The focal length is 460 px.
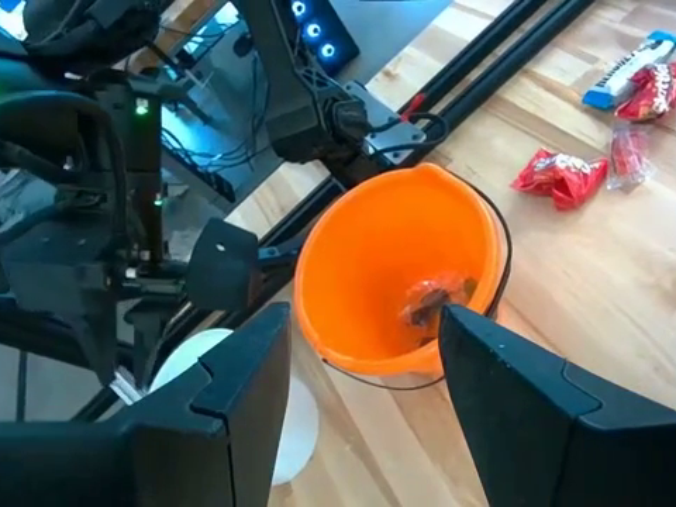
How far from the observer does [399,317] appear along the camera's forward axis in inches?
17.79

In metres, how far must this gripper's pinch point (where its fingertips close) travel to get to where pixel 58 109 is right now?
0.215

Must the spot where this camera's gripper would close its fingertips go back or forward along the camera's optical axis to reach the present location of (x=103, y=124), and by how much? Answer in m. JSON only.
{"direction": "forward", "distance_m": 0.134}

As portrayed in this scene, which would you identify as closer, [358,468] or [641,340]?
[641,340]

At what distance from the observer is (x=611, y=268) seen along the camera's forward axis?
38.7 centimetres

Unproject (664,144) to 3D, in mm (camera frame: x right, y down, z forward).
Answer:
(293, -98, 410)

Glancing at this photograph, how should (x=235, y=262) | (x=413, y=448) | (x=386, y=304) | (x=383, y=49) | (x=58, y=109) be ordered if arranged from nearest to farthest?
(x=58, y=109), (x=235, y=262), (x=413, y=448), (x=386, y=304), (x=383, y=49)

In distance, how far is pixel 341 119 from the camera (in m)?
0.465

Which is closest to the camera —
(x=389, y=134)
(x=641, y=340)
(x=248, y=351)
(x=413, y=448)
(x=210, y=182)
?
(x=248, y=351)

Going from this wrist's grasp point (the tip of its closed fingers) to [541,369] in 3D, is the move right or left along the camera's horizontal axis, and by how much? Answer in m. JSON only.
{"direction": "right", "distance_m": 0.023}

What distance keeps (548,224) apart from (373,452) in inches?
10.59

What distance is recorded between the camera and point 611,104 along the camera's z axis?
17.43 inches

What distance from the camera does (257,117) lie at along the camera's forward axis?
7.493 feet

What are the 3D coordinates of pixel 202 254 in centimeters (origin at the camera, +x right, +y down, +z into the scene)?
(-8.6, 0.0, 29.1)

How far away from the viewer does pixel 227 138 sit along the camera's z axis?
236.0cm

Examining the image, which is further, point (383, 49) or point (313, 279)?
point (383, 49)

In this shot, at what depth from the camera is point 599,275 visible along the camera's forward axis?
39.0cm

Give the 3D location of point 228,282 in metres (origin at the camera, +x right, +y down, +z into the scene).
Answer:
(-0.068, 0.018, 0.287)

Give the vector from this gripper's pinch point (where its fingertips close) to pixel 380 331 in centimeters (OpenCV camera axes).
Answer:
(3.1, 5.6, 32.5)

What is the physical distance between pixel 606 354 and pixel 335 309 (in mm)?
219

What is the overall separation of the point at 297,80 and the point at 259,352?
416mm

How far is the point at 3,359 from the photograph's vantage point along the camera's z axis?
268.7cm

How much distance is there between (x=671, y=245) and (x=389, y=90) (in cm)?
39.9

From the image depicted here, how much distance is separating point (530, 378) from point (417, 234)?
0.351 meters

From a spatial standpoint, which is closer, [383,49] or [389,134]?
[389,134]

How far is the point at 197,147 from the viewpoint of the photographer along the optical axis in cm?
248.9
